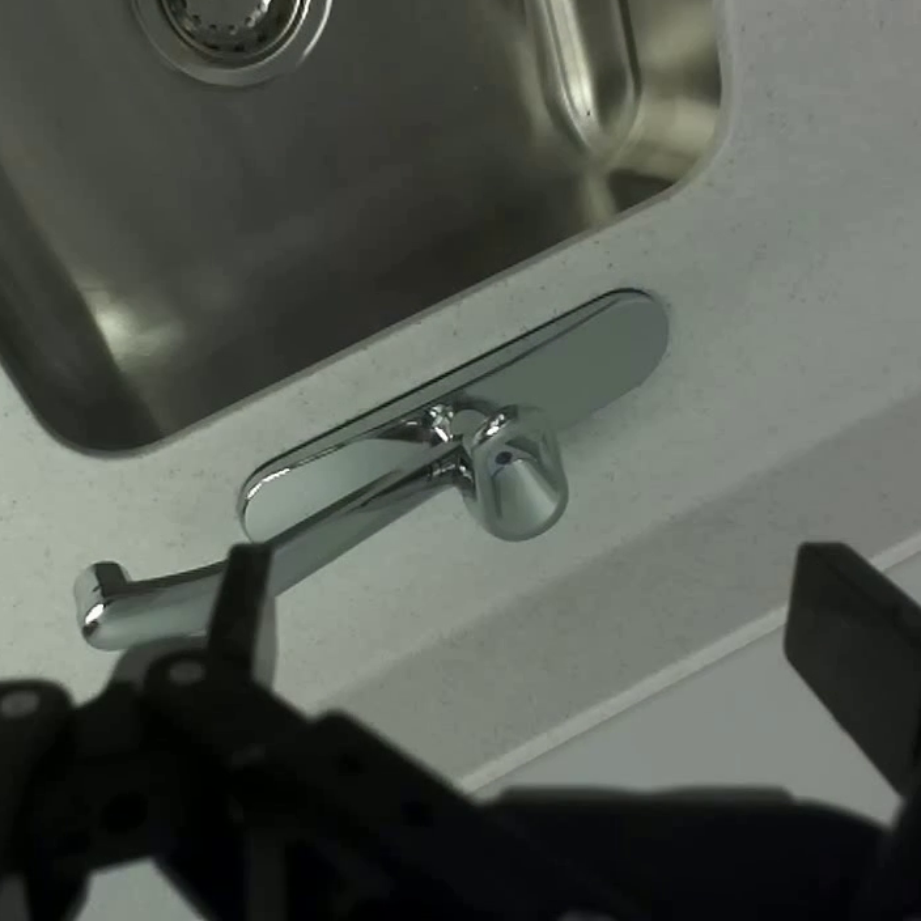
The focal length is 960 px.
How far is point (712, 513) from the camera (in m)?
0.62
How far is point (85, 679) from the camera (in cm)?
54.0
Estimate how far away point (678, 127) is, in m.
0.55
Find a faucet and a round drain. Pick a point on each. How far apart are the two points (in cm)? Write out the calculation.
Faucet: at (469, 451), depth ≈ 47.4 cm
Round drain: at (229, 29), depth ≈ 57.3 cm
Offset across the image ≈ 28.4 cm
Depth offset = 57.3 - 47.4 = 9.9 cm
Straight-line distance = √(offset across the image² + depth offset²) = √(28.4² + 9.9²) = 30.1 cm
